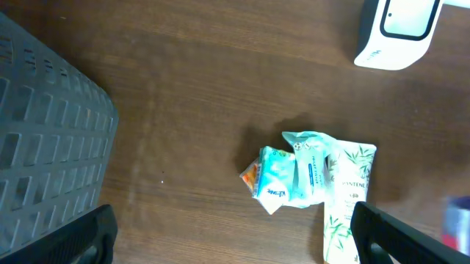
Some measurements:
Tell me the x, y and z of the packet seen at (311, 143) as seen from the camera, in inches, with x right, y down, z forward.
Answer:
(4.4, 0.6, 14.0)
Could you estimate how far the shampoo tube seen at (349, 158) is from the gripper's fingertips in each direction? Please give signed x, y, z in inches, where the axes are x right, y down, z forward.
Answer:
(7.1, 0.3, 10.8)
